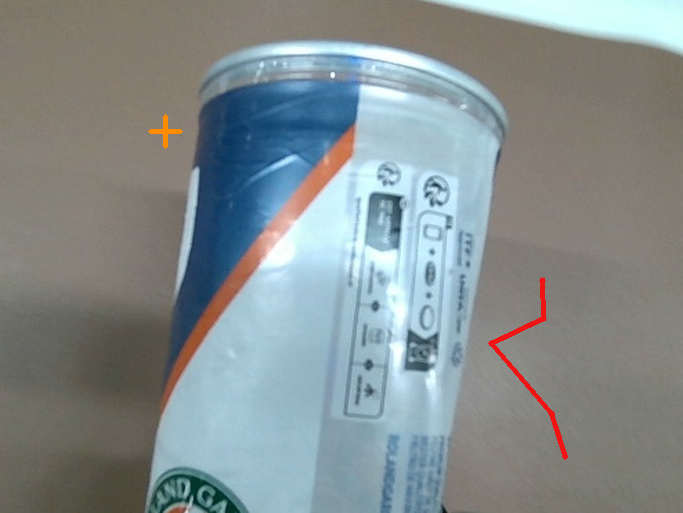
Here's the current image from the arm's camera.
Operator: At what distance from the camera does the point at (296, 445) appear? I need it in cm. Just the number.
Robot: 9.4
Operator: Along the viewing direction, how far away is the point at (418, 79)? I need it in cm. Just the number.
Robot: 10.2
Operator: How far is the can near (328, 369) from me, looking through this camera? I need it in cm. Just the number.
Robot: 9.6
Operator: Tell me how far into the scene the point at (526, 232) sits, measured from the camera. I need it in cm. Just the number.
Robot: 23.9
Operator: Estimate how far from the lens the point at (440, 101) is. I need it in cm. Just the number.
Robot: 10.4
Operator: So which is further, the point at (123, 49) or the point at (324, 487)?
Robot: point at (123, 49)
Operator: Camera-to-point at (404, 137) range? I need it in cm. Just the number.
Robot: 10.1
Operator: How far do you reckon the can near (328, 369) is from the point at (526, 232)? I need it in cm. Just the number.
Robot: 16.9
